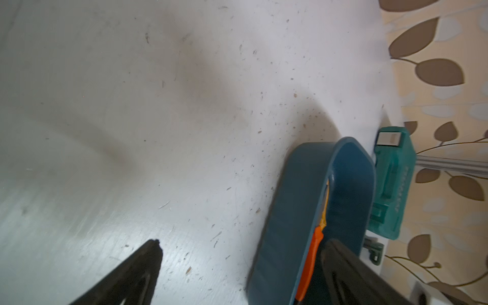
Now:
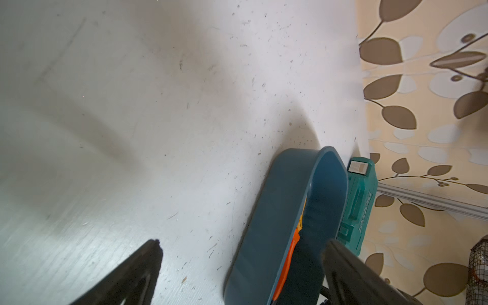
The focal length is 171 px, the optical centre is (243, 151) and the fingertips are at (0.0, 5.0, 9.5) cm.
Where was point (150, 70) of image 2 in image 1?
[112, 47]
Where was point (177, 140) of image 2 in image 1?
[157, 124]
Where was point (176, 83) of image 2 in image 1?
[144, 60]
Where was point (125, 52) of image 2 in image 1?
[79, 29]
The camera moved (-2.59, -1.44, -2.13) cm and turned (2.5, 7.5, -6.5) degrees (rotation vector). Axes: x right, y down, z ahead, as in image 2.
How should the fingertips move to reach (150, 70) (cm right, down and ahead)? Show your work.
In image 1: (112, 47)
Lens distortion: small
With the camera's turn undone = (112, 47) rotated by (-2.5, -7.5, 6.5) degrees = (91, 29)
Parallax in x = 91 - 150 = -59 px
Pixels from centre = 91 - 243 = -152 px
Depth = (focal length * move right - pixels from centre * move ahead) / parallax = (171 * (-2.59) - (-152) * (-2.13)) / (-59) = (-442.89 - 323.76) / (-59) = -766.65 / (-59) = 13.0 cm
Right of the camera: about -7.1 cm
Down from the camera: about -5.8 cm
From the fingertips = (right, down, depth) - fingertips = (-7.1, -5.8, 13.0) - (0.0, 5.0, 9.5) = (-7.1, -10.8, 3.5) cm
Between the fingers? no
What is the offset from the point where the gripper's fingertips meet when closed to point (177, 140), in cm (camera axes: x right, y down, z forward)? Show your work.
In image 1: (157, 124)
Lens distortion: small
With the camera's turn undone = (157, 124) rotated by (-2.5, -7.5, 6.5) degrees = (131, 118)
Parallax in x = 131 - 177 = -46 px
Pixels from centre = 131 - 243 = -112 px
Depth = (focal length * move right - pixels from centre * move ahead) / parallax = (171 * (-2.59) - (-112) * (-2.13)) / (-46) = (-442.89 - 238.56) / (-46) = -681.45 / (-46) = 14.8 cm
Right of the camera = (x - centre x) * depth / focal length = (177 - 243) * 14.8 / 171 = -5.7 cm
Down from the camera = (y - centre y) * depth / focal length = (140 - 151) * 14.8 / 171 = -1.0 cm
From the fingertips = (right, down, depth) - fingertips = (-5.7, -1.0, 14.8) - (0.0, 5.0, 9.5) = (-5.7, -6.0, 5.3) cm
Between the fingers? no
